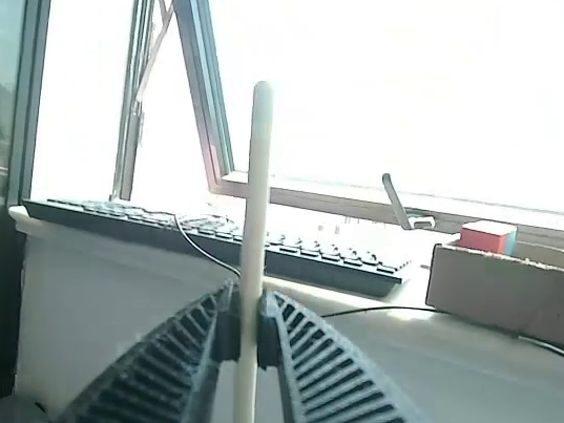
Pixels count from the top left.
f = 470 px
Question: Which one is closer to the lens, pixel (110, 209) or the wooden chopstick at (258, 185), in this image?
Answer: I'd say the wooden chopstick at (258, 185).

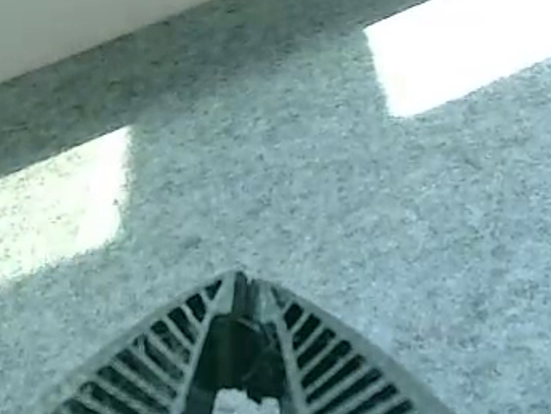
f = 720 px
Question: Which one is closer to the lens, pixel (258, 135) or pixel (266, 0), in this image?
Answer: I'd say pixel (258, 135).

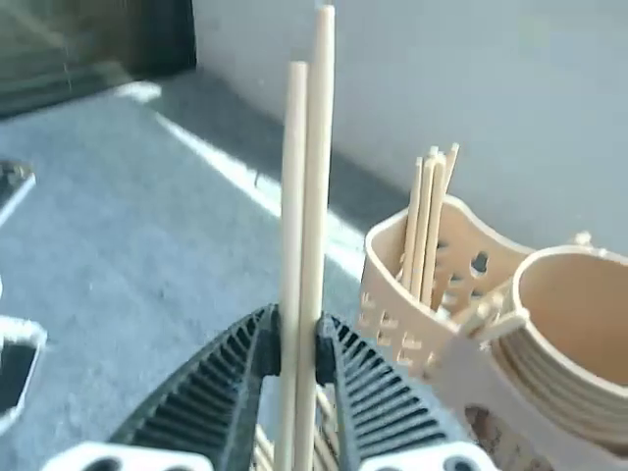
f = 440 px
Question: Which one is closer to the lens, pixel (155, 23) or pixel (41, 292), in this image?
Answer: I'd say pixel (41, 292).

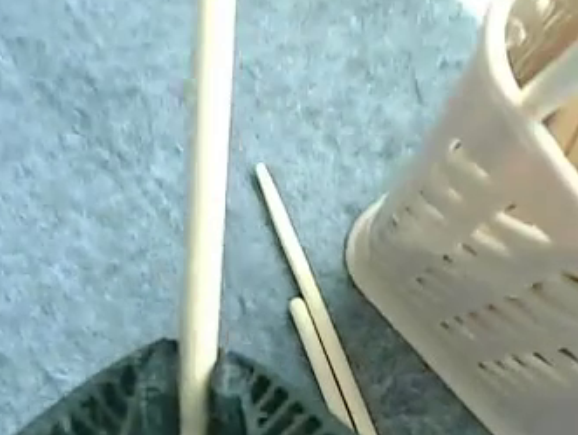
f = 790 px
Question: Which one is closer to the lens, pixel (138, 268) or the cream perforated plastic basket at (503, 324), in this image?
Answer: I'd say the cream perforated plastic basket at (503, 324).

